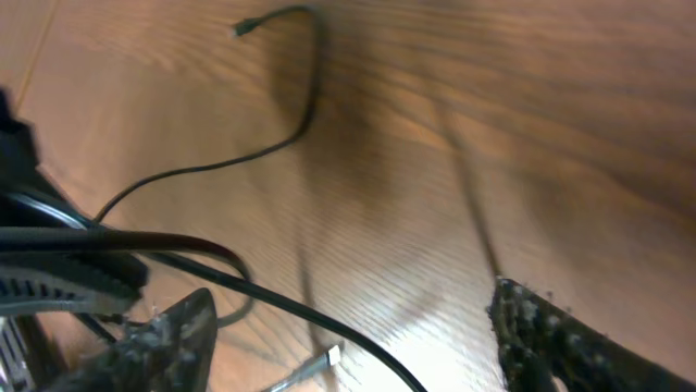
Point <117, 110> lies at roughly 46.8 centimeters from the camera.
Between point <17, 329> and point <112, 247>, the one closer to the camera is point <112, 247>.
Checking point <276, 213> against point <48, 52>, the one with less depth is point <276, 213>.
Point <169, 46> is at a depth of 42.7 centimeters.
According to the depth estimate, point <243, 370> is 27.3 centimeters from the camera.
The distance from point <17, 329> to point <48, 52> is 51.1 centimeters.
